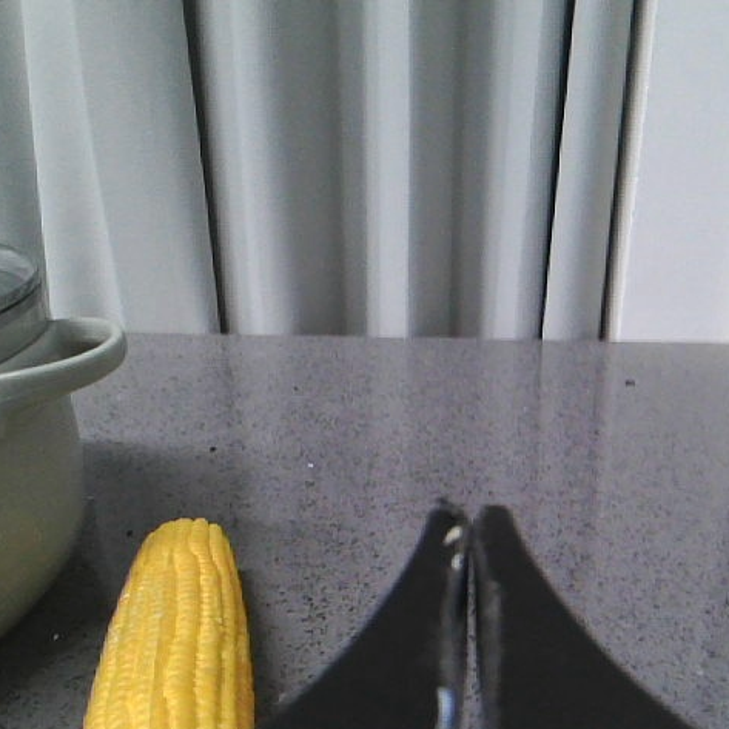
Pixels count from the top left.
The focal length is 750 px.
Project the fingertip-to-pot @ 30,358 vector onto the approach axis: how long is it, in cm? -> 17.6 cm.
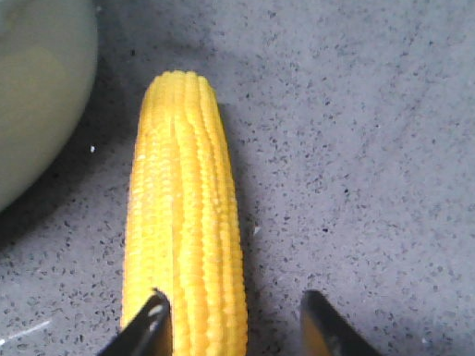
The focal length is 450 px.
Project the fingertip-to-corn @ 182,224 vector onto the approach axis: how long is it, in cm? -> 7.1 cm.
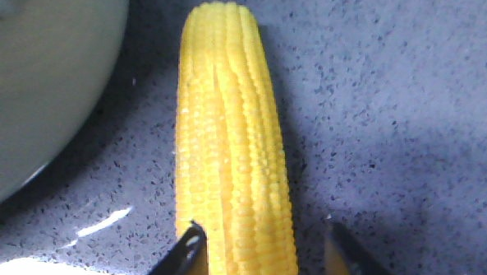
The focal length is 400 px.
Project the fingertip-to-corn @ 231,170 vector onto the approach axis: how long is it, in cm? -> 5.0 cm.
